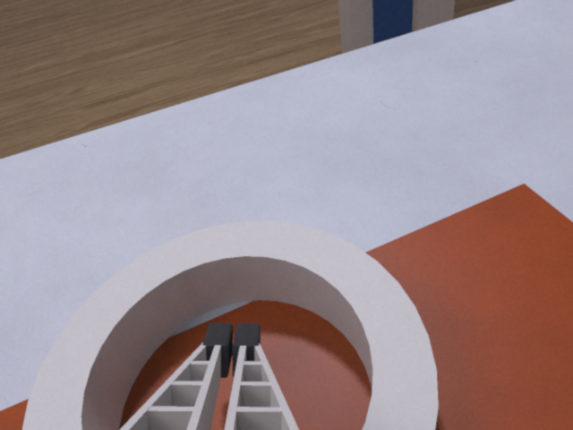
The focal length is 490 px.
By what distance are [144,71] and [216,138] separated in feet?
5.358

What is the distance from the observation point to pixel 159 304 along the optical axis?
0.156m

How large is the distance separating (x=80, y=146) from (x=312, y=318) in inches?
6.52

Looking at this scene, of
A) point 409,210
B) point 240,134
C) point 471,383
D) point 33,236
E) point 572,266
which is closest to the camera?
point 471,383

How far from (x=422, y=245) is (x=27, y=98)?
186.1 centimetres

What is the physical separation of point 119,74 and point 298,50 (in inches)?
25.22

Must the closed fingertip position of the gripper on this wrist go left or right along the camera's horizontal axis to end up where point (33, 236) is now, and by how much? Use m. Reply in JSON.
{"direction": "left", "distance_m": 0.095}

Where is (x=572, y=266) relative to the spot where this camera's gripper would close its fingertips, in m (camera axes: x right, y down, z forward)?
(0.110, -0.019, 0.021)

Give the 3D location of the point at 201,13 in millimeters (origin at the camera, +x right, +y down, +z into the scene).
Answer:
(-348, -826, 2022)

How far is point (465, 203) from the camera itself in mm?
190

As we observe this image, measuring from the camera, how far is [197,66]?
1.704m

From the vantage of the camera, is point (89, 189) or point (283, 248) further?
point (89, 189)

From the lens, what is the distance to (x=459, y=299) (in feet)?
0.526

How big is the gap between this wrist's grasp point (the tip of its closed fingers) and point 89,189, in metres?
0.127

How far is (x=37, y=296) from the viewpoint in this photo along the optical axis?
189 mm

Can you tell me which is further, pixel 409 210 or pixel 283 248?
pixel 409 210

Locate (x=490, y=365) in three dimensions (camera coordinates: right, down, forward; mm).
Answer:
(59, 44, 143)

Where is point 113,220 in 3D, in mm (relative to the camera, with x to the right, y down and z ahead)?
(-75, 3, 213)

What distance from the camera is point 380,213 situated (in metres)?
0.193

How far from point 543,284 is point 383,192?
0.223 ft

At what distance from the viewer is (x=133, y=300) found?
149 millimetres

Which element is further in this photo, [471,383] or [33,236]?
[33,236]

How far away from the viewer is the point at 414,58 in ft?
0.887

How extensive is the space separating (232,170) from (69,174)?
84mm

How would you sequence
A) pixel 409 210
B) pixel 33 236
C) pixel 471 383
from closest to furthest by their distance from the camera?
pixel 471 383 < pixel 409 210 < pixel 33 236

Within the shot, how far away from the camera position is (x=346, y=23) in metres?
1.355
